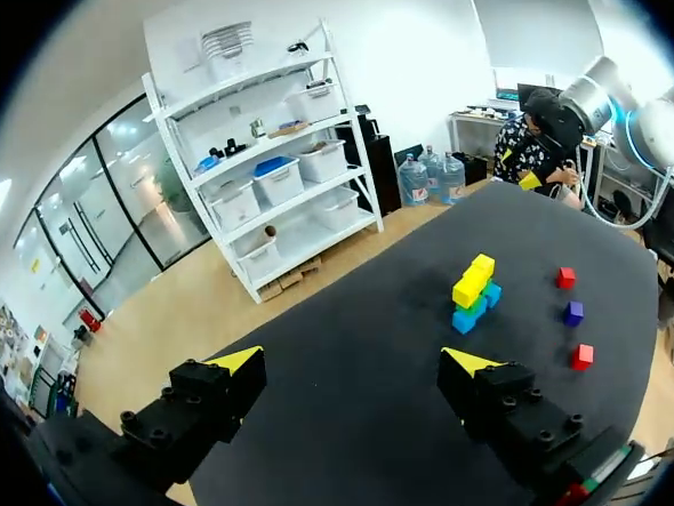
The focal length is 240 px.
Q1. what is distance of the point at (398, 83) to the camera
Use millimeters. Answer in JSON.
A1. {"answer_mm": 1830}

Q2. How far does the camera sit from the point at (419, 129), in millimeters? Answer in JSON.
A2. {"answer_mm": 2147}

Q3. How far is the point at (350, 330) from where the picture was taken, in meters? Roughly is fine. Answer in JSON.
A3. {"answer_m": 0.42}

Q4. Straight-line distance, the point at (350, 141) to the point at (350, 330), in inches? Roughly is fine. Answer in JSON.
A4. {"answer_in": 65}

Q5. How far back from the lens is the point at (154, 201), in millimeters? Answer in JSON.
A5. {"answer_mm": 2210}

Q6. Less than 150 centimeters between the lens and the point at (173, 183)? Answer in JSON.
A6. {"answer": false}

